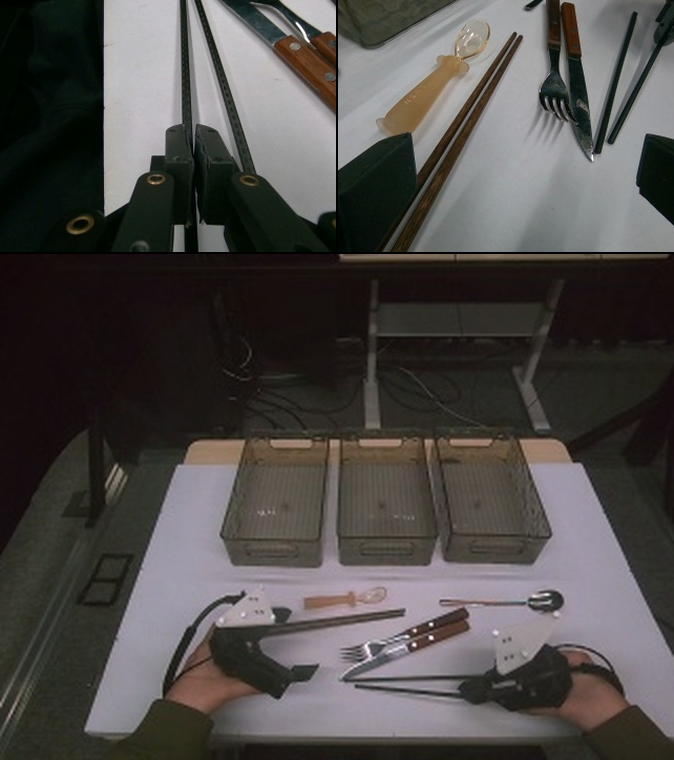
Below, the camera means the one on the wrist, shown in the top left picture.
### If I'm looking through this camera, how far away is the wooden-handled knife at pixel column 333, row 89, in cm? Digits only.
12.2

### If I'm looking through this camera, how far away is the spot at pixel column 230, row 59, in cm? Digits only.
14.7

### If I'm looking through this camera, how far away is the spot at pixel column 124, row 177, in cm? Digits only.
12.0

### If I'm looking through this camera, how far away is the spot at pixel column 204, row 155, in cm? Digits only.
7.7

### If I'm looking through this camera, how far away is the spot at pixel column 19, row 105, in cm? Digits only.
23.9

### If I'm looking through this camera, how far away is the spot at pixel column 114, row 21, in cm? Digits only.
16.9

